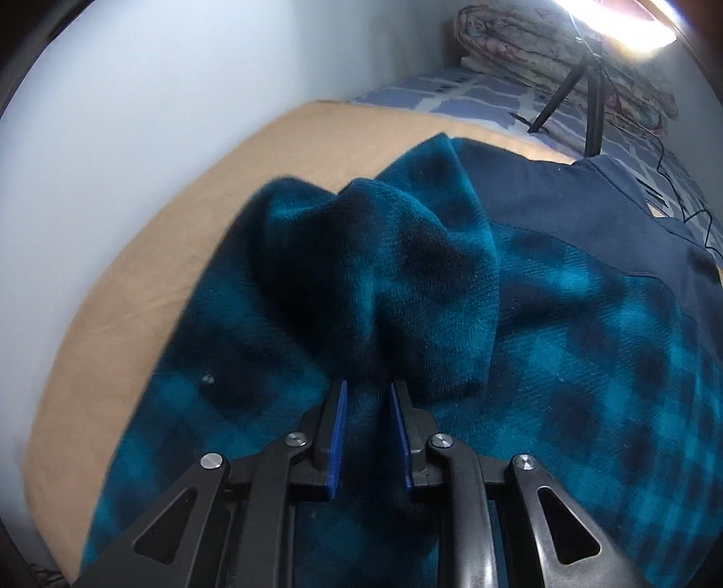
Prompt: Depth to the point at [134, 421], please.
Response: around 11.2 cm

Prompt: how far past the point at [573, 431] is the point at [574, 239], depth-wise
Response: around 6.2 cm

Prompt: Which is farther from the spot the photo was taken from, the point at [443, 117] or the point at [404, 217]?
Response: the point at [443, 117]

Prompt: Distance between the point at [423, 354] and the point at [443, 117] please
Response: around 34.5 cm

Prompt: Along the viewing direction, how far away is the point at [348, 365]?
Response: around 11.7 cm

Prompt: What distance is the point at [423, 354] from the camera at?
Response: around 11.2 cm

